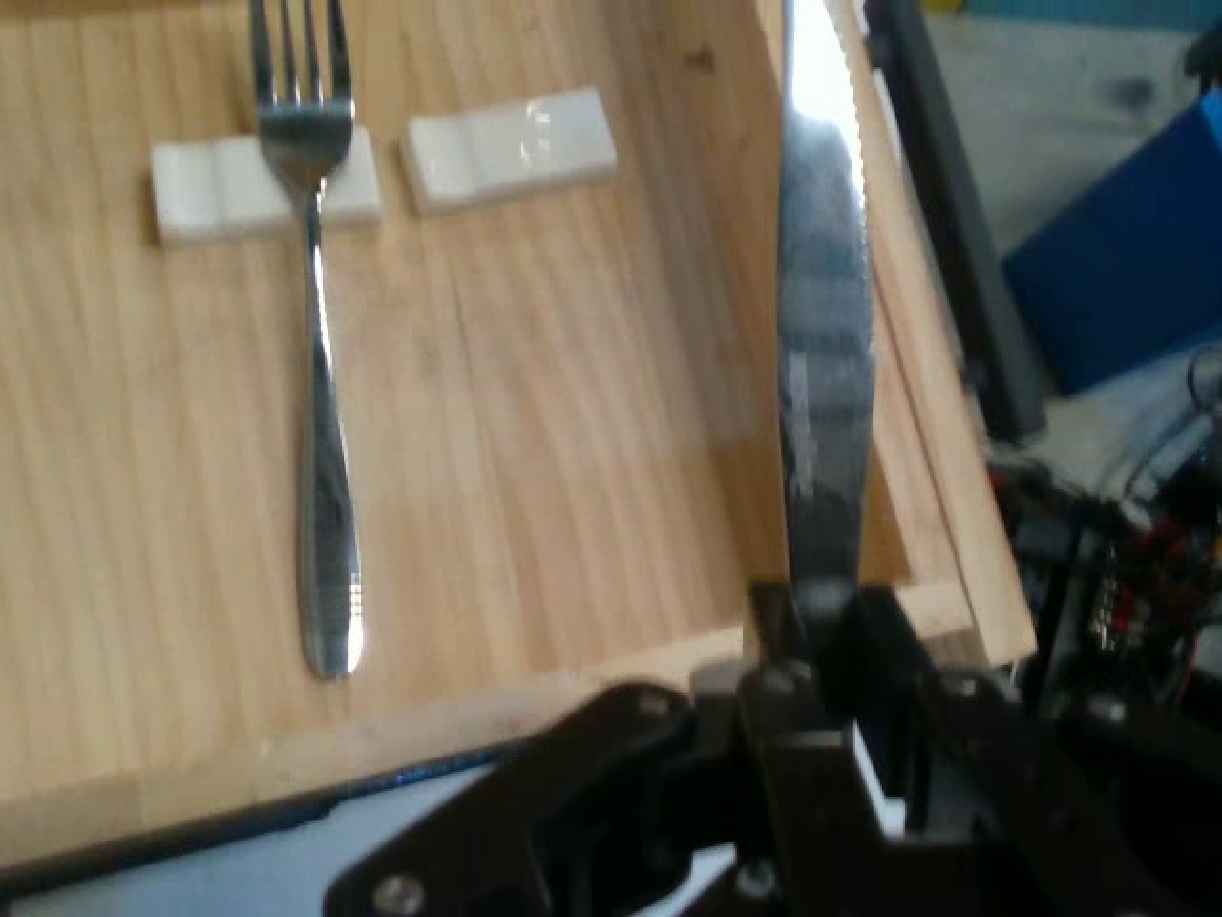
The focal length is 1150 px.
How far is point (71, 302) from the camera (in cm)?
39.3
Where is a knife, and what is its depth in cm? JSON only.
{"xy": [825, 367], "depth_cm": 17.9}
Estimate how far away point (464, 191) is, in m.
0.41
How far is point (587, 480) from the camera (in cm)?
41.1
